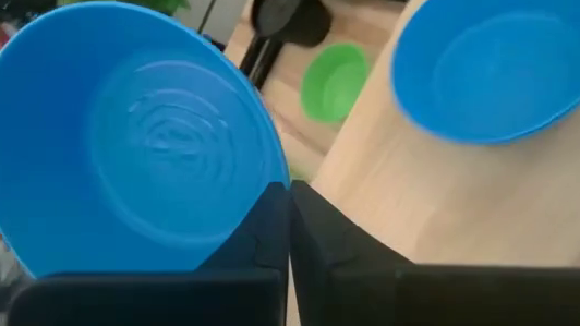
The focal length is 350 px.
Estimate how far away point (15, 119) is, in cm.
13.8
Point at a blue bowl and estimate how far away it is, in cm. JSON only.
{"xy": [498, 57], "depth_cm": 24.7}
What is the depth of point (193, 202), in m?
0.150
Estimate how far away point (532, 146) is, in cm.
23.9
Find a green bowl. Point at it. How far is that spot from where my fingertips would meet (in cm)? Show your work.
Where the fingertips would meet: at (286, 197), depth ≈ 10.9 cm
Green bowl: at (336, 74), depth ≈ 53.6 cm
Forward = object depth - fingertip depth = 53.6 - 10.9 = 42.7 cm
Right of the fingertips ≈ 11.7 cm
Down from the fingertips ≈ -11.3 cm
Straight-line distance = sqrt(forward^2 + right^2 + down^2) = sqrt(42.7^2 + 11.7^2 + (-11.3)^2) = 45.7 cm
